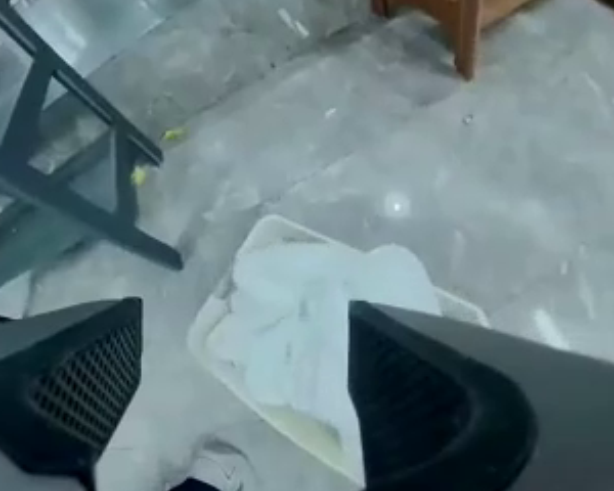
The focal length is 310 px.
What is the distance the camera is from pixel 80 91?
50.4cm

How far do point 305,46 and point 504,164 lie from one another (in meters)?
0.61

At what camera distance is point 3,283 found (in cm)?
58.8

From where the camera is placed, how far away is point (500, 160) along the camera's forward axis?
579mm

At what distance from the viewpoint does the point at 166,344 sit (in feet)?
2.12

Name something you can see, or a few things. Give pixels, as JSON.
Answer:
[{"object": "towels", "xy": [299, 320]}]

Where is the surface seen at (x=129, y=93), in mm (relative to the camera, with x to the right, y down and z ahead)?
(-468, -391, 658)

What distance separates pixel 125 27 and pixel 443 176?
88.8cm

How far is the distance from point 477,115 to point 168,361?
841 millimetres

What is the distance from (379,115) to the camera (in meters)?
0.67

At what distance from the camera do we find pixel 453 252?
564 millimetres

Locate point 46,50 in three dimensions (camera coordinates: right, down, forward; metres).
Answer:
(-0.520, -0.366, 0.389)

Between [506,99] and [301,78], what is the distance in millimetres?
511

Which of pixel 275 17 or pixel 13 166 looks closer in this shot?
pixel 13 166

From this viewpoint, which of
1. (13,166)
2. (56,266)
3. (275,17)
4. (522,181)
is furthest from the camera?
(56,266)

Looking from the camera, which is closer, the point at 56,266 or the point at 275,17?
the point at 275,17

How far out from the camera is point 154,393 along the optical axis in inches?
24.41

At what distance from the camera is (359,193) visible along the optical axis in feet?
2.09
